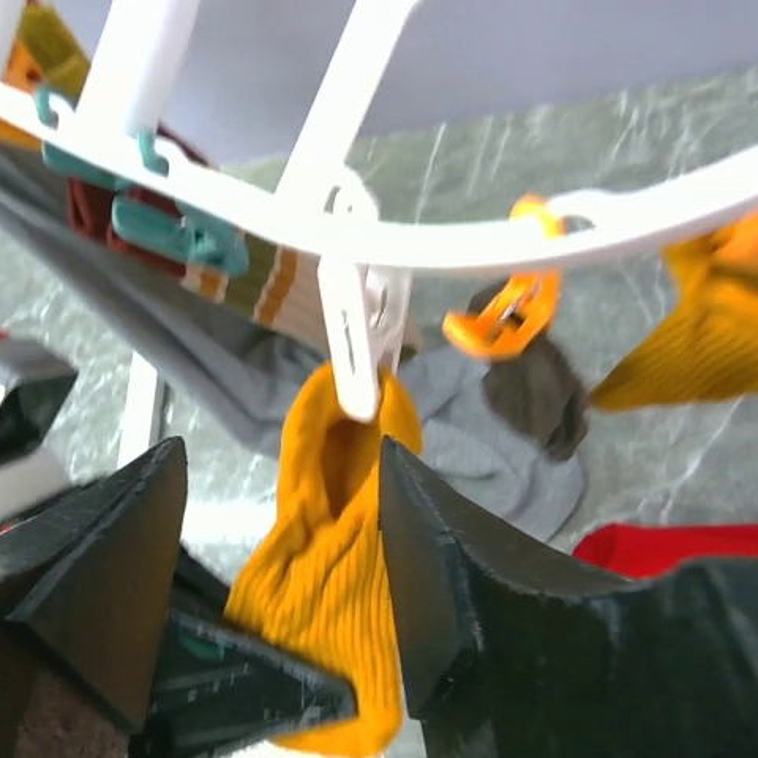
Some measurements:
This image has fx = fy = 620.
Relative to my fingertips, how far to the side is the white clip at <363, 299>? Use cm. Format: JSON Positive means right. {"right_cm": 2.2}
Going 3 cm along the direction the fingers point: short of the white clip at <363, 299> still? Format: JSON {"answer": true}
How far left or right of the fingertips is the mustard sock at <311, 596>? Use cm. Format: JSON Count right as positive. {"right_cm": 0.9}
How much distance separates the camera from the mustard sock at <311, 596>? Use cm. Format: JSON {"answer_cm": 20.7}
